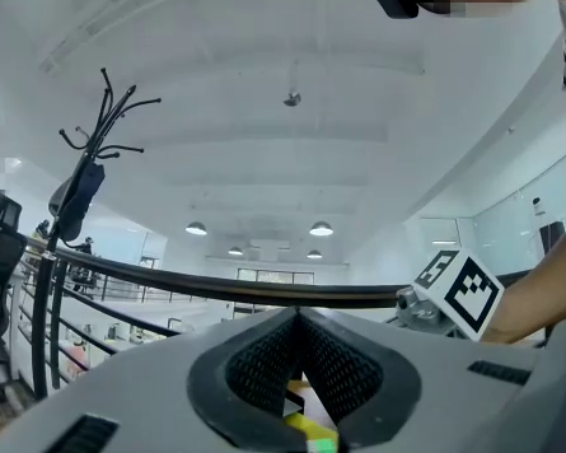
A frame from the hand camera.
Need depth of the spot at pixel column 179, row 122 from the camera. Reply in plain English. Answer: The spot at pixel column 179, row 122 sits 11.0 feet from the camera.
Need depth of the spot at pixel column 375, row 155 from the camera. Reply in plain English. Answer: The spot at pixel column 375, row 155 sits 12.7 feet from the camera.
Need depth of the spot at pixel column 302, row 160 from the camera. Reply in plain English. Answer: The spot at pixel column 302, row 160 sits 13.9 feet from the camera.
